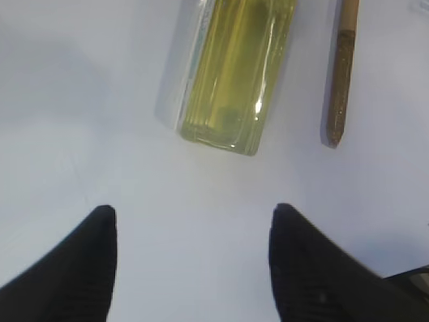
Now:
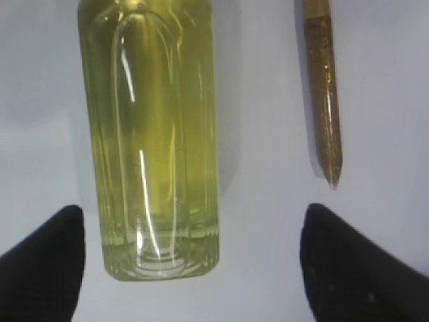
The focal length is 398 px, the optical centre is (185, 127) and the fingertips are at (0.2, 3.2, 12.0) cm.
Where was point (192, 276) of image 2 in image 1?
[237, 152]
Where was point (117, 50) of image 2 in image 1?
out of view
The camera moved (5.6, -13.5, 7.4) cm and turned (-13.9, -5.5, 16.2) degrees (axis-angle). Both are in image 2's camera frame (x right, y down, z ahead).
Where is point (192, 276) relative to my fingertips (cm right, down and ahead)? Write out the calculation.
In image 1: (237, 152)
Lens distortion: small
Corrected for the turn = (237, 152) rotated by (13.9, 5.5, -16.2) degrees = (269, 34)
Parallax in y = 34 - 276 = -242 px
Pixels from centre = 34 - 127 = -93 px
Depth = (focal length * move down - pixels from centre * move ahead) / parallax = (398 * (-13.5) - (-93) * 7.4) / (-242) = (-5373 - (-688.2)) / (-242) = -4684.8 / (-242) = 19.4 cm
Right of the camera = (x - centre x) * depth / focal length = (192 - 185) * 19.4 / 398 = 0.3 cm
Down from the camera = (y - centre y) * depth / focal length = (276 - 127) * 19.4 / 398 = 7.3 cm
Offset = (right, down, depth) - fingertips = (0.3, 7.3, 19.4) - (0.2, 3.2, 12.0) = (0.1, 4.1, 7.4) cm
Would the fingertips close on that exact spot? no
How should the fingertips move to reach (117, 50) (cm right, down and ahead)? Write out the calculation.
In image 1: out of view, so can't triangulate
Depth by eye ≈ 16.8 cm
Right of the camera = (x - centre x) * depth / focal length = (117 - 185) * 16.8 / 398 = -2.9 cm
Down from the camera = (y - centre y) * depth / focal length = (50 - 127) * 16.8 / 398 = -3.3 cm
Offset = (right, down, depth) - fingertips = (-2.9, -3.3, 16.8) - (0.2, 3.2, 12.0) = (-3.1, -6.5, 4.8) cm
Would the fingertips close on that exact spot? no
